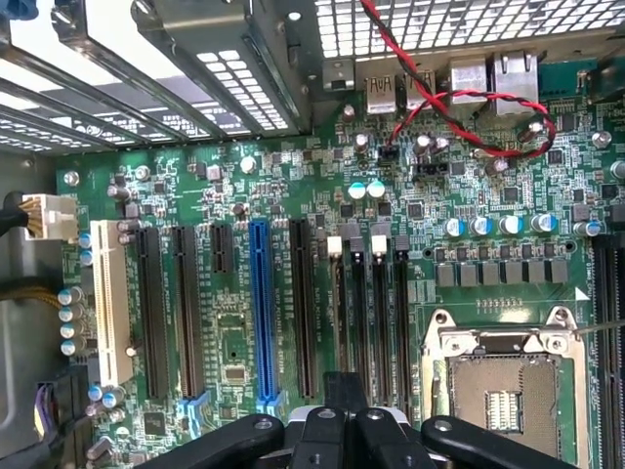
Operator: Between the surface at [440, 25] and the motherboard at [293, 195], what's closest to the camera?
Robot: the surface at [440, 25]
Operator: Kindly provide the distance between the surface at [440, 25] and the motherboard at [293, 195].
Robot: about 0.099 m
Operator: In this picture, how far from the camera is the surface at [347, 177]?
Robot: about 0.195 m
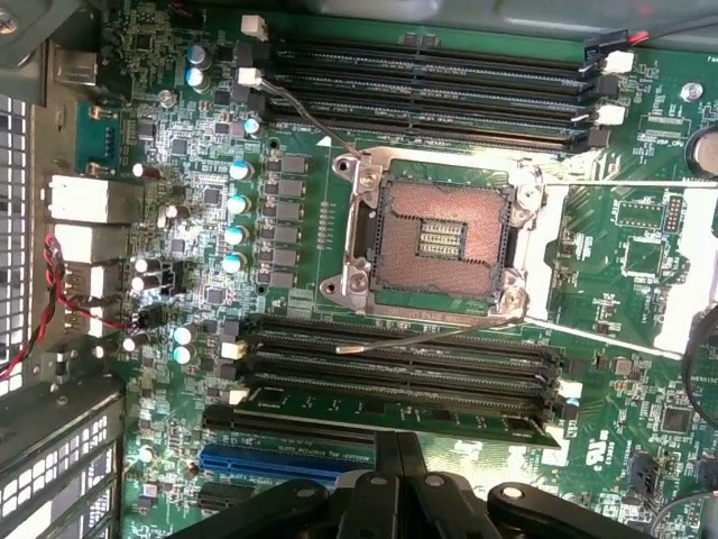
Operator: Kindly provide the distance between the surface at [274, 156] and the motherboard at [628, 282].
Robot: about 0.171 m
Operator: In this picture, how far from the camera is the motherboard at [628, 282]?
Robot: about 0.200 m
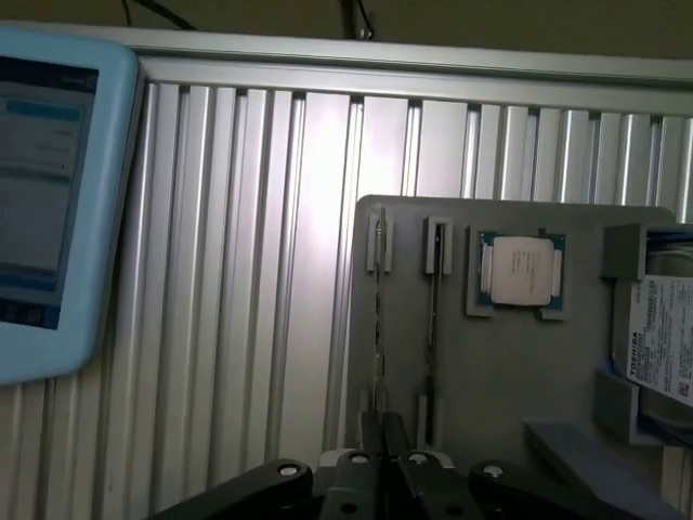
Operator: Kindly provide the distance between the pale blue tablet at [66, 314] and the tray at [508, 367].
Robot: about 0.280 m
Operator: In this picture, how far from the camera is the tray at [508, 367]?
Robot: about 0.278 m
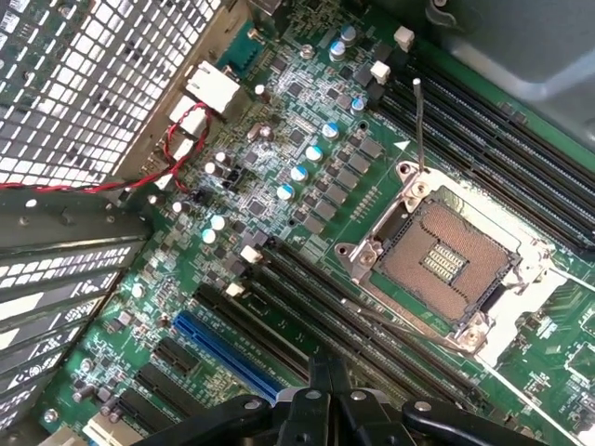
Operator: Kindly provide the distance between the empty processor socket at [446, 260] and the surface at [235, 385].
Robot: about 0.141 m
Operator: In this picture, how far from the camera is the empty processor socket at [446, 260]?
Robot: about 0.199 m
